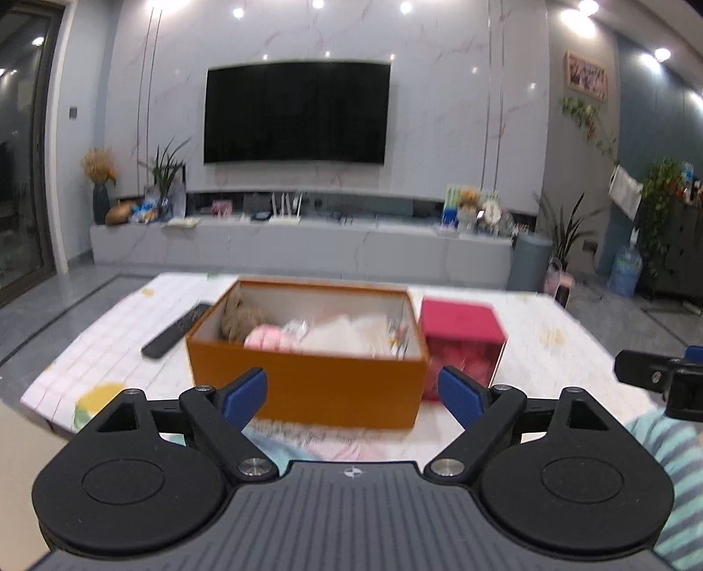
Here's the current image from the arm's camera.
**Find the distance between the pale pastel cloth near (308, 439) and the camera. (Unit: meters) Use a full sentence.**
The range from the camera to the pale pastel cloth near (308, 439) is 0.370 m.

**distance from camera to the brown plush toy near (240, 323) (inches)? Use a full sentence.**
From where the picture was taken, the brown plush toy near (240, 323) is about 16.8 in away.

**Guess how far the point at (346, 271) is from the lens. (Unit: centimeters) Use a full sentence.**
In this image, the depth of the point at (346, 271) is roughly 201.1 cm.

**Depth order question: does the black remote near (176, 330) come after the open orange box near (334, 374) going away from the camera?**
yes

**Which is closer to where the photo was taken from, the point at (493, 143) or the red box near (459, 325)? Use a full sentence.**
Between the point at (493, 143) and the red box near (459, 325), the one that comes first in depth is the red box near (459, 325).

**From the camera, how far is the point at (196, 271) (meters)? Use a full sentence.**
In this image, the depth of the point at (196, 271) is roughly 2.058 m.

